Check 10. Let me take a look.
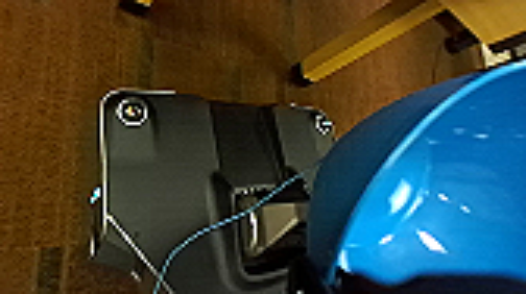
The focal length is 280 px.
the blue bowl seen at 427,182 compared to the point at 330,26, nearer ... the blue bowl seen at 427,182
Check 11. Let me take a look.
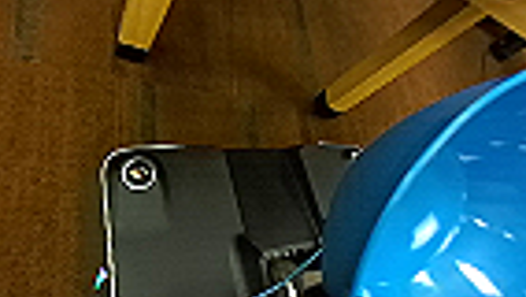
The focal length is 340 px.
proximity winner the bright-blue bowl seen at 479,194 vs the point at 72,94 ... the bright-blue bowl seen at 479,194
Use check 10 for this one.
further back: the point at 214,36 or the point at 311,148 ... the point at 214,36
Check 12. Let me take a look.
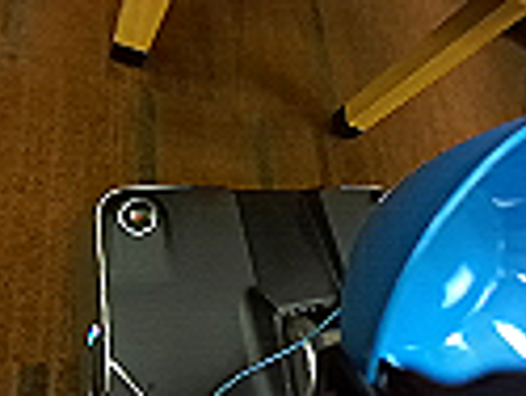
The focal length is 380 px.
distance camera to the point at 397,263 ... 13 cm
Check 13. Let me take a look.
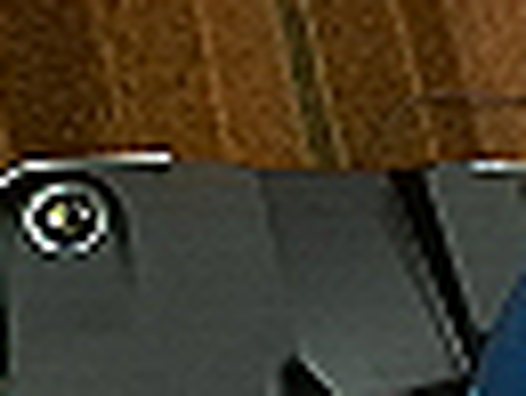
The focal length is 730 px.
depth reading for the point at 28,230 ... 54 cm
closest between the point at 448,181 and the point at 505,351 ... the point at 505,351
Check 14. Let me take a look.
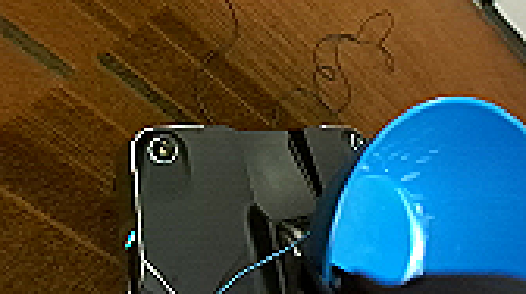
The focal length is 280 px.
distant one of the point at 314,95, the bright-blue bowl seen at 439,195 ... the point at 314,95
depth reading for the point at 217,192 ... 54 cm
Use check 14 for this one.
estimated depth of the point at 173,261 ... 46 cm
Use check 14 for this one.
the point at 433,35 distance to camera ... 199 cm
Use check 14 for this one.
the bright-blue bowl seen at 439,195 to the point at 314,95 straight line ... 107 cm
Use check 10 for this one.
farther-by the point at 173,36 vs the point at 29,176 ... 28 cm
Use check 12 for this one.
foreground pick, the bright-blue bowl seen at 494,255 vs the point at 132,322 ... the bright-blue bowl seen at 494,255
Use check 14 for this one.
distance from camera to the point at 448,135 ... 17 cm
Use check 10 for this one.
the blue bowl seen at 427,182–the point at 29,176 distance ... 81 cm
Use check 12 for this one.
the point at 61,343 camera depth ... 72 cm
